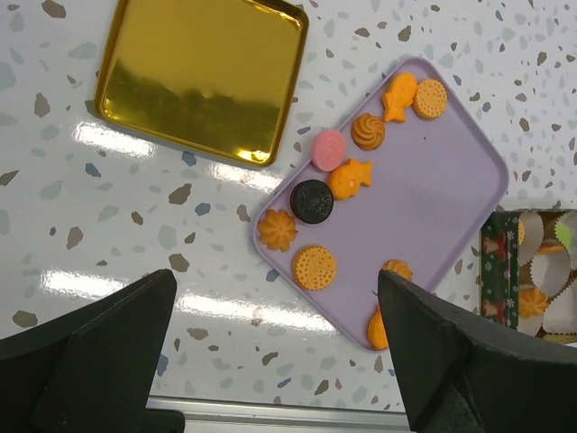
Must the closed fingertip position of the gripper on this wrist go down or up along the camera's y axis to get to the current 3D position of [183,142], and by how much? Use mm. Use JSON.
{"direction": "up", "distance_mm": 98}

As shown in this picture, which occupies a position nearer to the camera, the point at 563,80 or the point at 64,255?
the point at 64,255

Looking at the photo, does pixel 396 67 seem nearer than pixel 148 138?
No

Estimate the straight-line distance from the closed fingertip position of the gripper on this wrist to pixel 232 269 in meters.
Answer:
0.218

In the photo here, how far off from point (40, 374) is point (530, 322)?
540mm

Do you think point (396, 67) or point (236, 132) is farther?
point (396, 67)

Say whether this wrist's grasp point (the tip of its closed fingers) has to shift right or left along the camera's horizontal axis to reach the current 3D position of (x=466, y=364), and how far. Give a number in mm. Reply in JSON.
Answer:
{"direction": "right", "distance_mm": 45}

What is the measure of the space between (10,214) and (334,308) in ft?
1.051

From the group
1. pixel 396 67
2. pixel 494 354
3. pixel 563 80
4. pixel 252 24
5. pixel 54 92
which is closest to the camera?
pixel 494 354

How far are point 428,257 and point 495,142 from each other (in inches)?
7.39

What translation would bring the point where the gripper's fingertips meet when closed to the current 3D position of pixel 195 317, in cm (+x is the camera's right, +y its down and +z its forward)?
(-9.0, 7.2, 19.9)

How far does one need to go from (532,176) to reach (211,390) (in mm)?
499

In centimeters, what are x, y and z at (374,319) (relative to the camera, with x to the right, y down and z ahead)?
(9.1, 11.3, 39.6)

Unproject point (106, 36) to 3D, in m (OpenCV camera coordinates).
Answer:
(-0.172, -0.168, 0.319)

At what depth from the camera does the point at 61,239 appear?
1.017 feet

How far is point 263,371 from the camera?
36.9cm

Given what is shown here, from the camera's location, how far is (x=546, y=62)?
497 millimetres

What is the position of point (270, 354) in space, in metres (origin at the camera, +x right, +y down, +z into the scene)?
(-0.026, 0.142, 0.371)

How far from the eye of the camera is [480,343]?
0.073 meters

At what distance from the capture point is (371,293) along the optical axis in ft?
1.331

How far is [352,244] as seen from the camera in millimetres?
397

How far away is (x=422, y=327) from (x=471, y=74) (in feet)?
1.512

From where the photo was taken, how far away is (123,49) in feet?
1.055

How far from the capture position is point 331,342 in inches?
15.48

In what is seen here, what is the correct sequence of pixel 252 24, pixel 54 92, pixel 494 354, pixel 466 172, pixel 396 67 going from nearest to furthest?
pixel 494 354 → pixel 54 92 → pixel 252 24 → pixel 396 67 → pixel 466 172

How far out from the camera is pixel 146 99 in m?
0.328

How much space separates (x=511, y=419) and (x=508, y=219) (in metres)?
0.424
